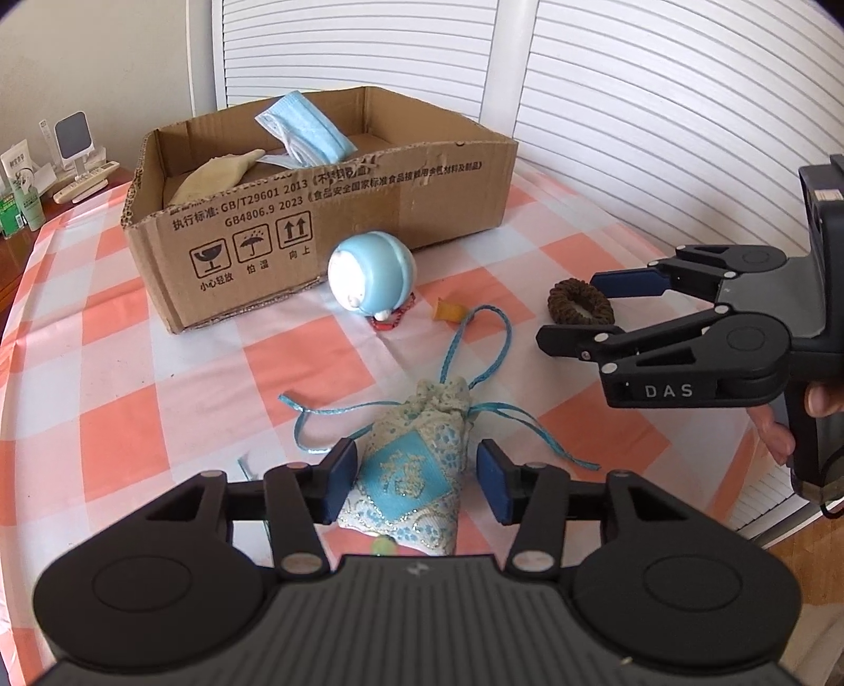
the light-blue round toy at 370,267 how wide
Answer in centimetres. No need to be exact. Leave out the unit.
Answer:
5
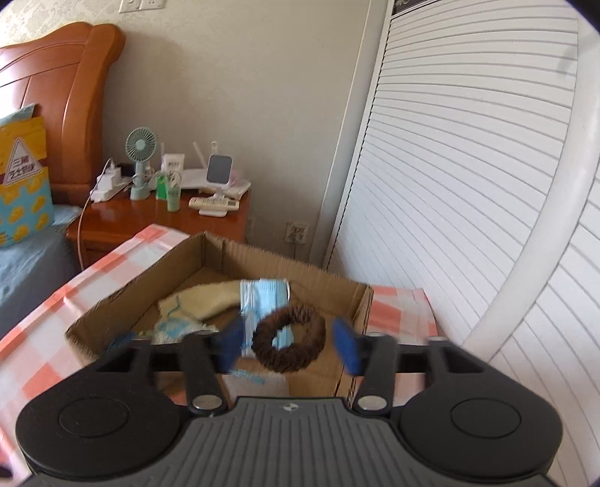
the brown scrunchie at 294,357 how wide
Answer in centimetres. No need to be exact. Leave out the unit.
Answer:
4
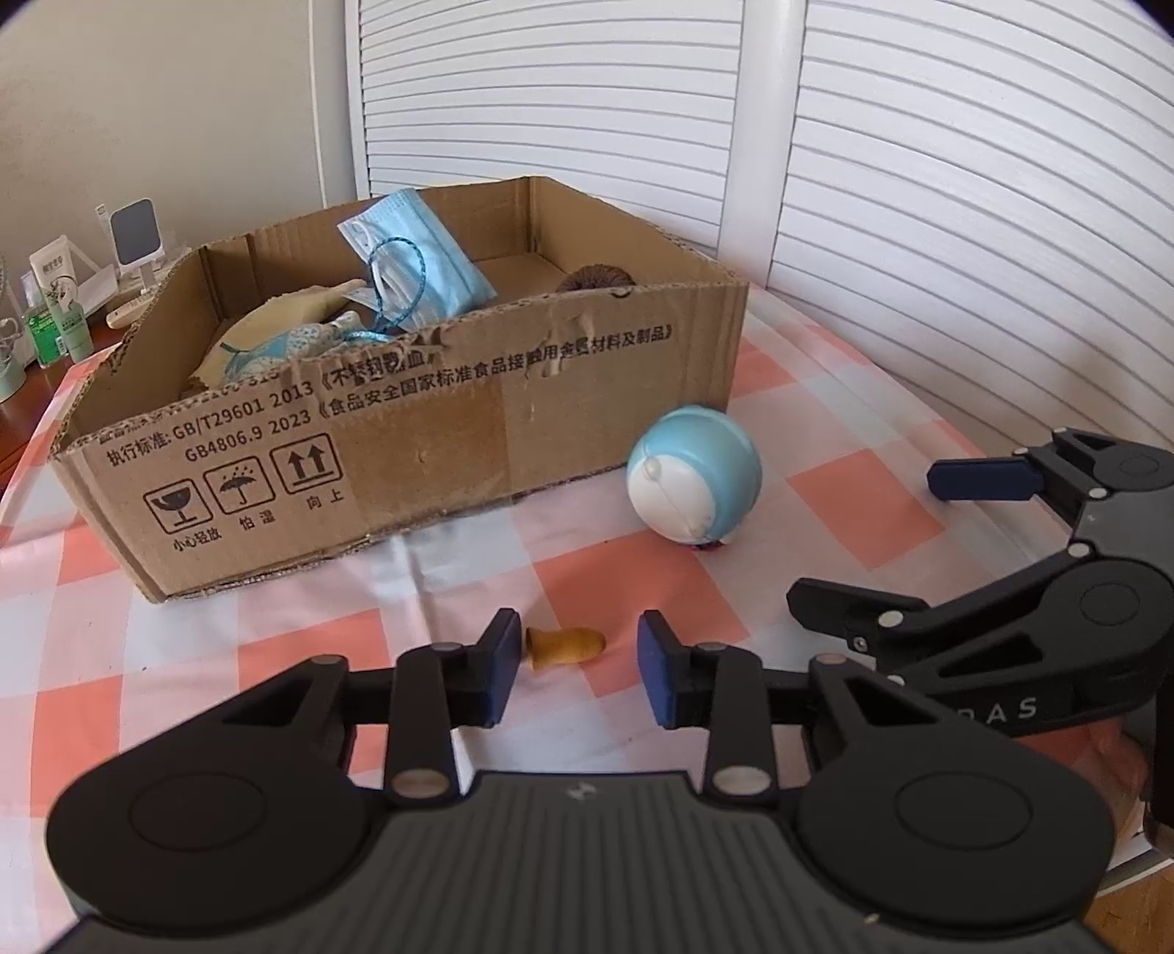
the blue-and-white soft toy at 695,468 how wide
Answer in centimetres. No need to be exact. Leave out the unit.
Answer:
4
